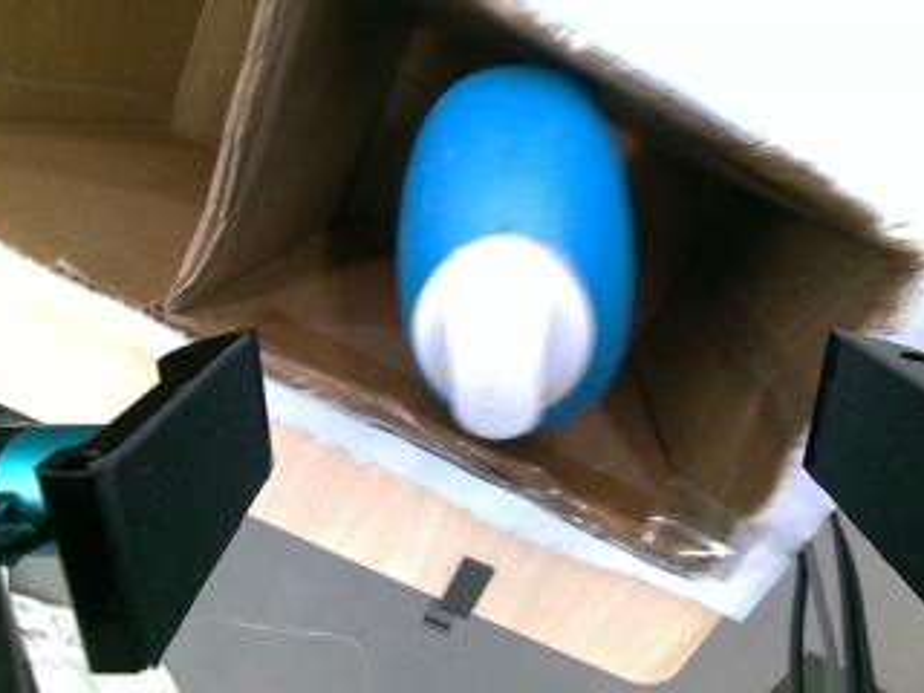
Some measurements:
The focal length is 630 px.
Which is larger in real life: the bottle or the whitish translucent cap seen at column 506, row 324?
the bottle
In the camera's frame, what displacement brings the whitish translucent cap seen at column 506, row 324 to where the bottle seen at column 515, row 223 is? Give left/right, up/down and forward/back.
right 0.1 inches; up 0.8 inches; forward 0.7 inches
